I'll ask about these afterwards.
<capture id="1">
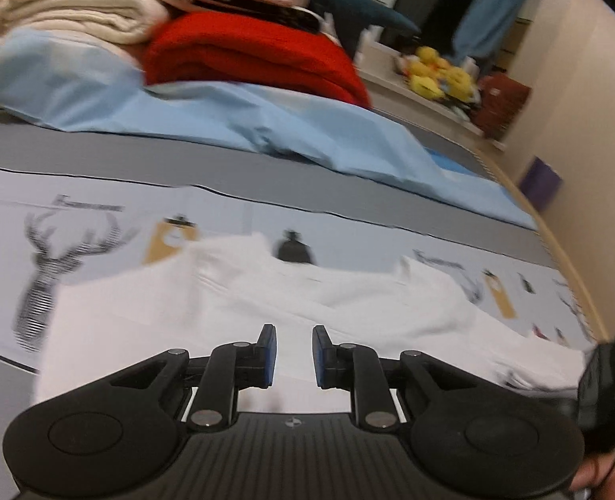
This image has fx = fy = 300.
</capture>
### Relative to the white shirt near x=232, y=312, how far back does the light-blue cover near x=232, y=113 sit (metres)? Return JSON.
{"answer_m": 0.248}

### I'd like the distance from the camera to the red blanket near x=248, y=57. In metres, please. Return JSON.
{"answer_m": 0.525}

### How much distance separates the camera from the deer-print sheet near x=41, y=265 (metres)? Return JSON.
{"answer_m": 0.257}

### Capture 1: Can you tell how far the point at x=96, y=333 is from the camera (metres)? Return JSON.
{"answer_m": 0.241}

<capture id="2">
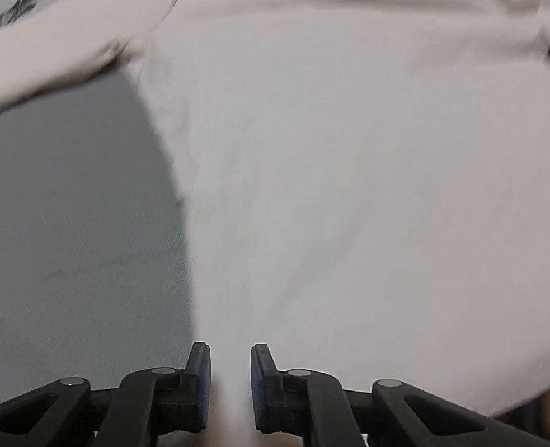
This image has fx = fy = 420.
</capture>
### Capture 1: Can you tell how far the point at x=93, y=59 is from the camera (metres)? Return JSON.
{"answer_m": 0.409}

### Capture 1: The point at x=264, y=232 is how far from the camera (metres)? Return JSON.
{"answer_m": 0.428}

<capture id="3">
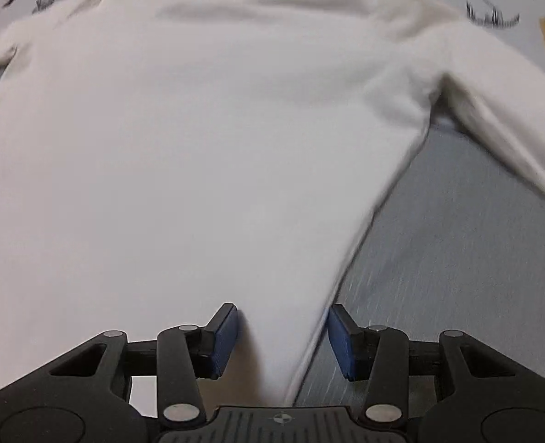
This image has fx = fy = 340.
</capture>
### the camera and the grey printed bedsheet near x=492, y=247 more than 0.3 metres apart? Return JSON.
{"answer": false}

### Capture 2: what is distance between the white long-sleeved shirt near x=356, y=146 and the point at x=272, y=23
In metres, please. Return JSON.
{"answer_m": 0.168}

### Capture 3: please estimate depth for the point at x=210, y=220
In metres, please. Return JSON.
{"answer_m": 0.191}

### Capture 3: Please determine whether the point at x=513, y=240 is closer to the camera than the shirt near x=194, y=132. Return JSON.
{"answer": true}

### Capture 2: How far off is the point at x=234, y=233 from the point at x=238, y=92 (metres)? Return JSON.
{"answer_m": 0.130}

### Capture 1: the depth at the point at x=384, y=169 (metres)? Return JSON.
{"answer_m": 0.641}

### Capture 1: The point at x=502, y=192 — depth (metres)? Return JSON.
{"answer_m": 1.001}

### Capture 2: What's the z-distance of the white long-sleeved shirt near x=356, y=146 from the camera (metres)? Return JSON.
{"answer_m": 0.312}

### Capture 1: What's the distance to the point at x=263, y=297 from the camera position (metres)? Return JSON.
{"answer_m": 0.351}

